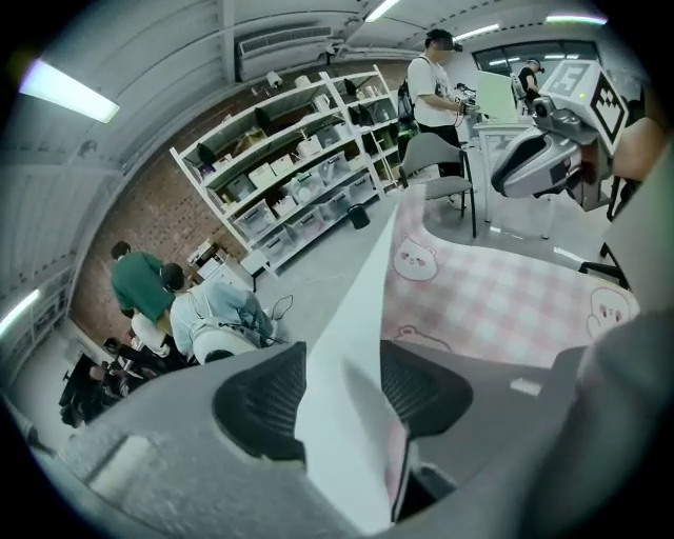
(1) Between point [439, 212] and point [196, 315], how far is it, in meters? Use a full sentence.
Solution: The estimated distance from point [439, 212] to point [196, 315] is 2.20 meters.
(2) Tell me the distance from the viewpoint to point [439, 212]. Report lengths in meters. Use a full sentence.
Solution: Relative to the camera, point [439, 212] sits at a depth of 1.47 meters.
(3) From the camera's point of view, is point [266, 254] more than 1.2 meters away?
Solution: yes
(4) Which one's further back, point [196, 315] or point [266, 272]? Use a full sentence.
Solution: From the camera's viewpoint, the farther of point [196, 315] and point [266, 272] is point [266, 272].
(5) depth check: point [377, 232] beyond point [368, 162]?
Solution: no
